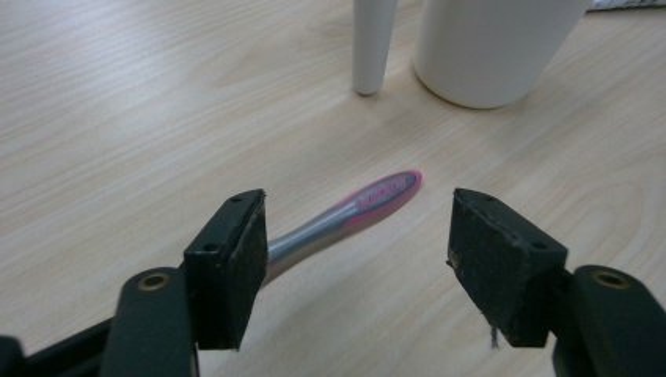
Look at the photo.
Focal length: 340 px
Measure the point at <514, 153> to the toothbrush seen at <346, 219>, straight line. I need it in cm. About 10 centimetres.
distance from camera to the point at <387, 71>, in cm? About 21 centimetres.
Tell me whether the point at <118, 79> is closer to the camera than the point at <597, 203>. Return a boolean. False
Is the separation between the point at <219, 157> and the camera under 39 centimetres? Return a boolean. True
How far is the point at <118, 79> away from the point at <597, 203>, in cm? About 26 centimetres.
